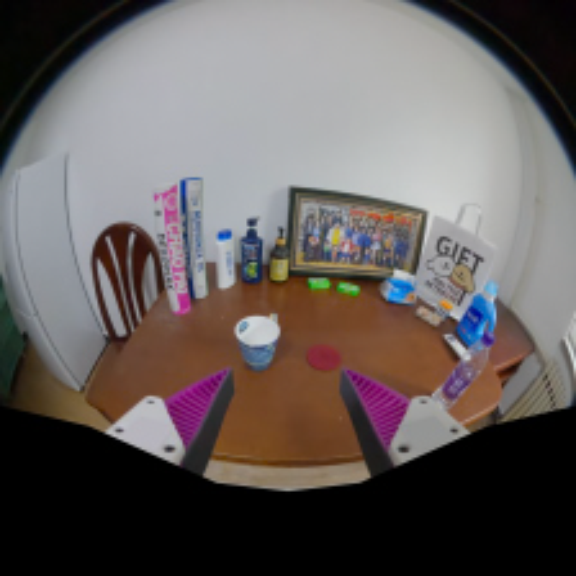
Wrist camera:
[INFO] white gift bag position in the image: [461, 263]
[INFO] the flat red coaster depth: 54.3 centimeters
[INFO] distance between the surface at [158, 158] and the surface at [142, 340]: 71.0 centimeters
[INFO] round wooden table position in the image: [284, 412]
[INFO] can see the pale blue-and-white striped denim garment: no
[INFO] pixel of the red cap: not in view
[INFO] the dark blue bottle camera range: 75.3 centimeters
